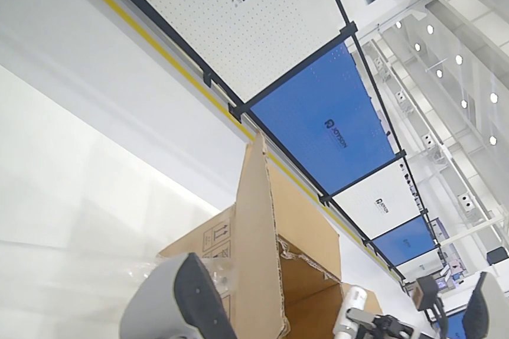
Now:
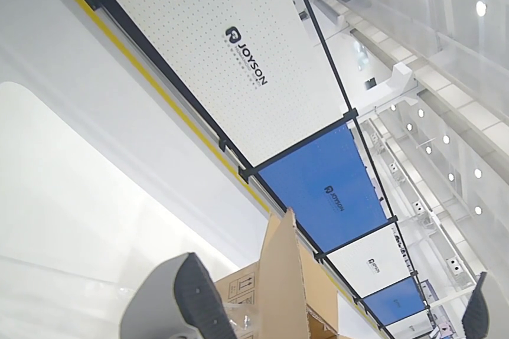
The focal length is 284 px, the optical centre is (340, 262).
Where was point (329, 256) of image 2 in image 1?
[335, 197]
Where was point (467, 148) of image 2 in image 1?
[482, 68]
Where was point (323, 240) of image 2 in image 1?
[327, 181]
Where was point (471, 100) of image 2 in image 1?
[487, 10]
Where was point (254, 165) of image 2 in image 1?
[244, 100]
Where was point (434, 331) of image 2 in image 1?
[445, 269]
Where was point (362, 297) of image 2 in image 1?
[371, 238]
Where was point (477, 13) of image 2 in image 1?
out of view
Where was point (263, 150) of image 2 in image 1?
[253, 82]
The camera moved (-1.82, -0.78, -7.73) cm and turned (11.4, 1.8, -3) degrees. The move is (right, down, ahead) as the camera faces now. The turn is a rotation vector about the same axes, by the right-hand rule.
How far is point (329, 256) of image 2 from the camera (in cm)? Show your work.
Same point in image 1: (335, 197)
Lens distortion: small
With the camera's turn undone = (335, 197) rotated by (-11.4, -1.8, 3) degrees = (328, 254)
Parallax in y = 254 − 256 = -2 px, too small to triangulate
Depth ≈ 367.2 cm
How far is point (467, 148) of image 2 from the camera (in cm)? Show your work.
Same point in image 1: (482, 68)
Lens distortion: too large to triangulate
Depth ≈ 625.3 cm
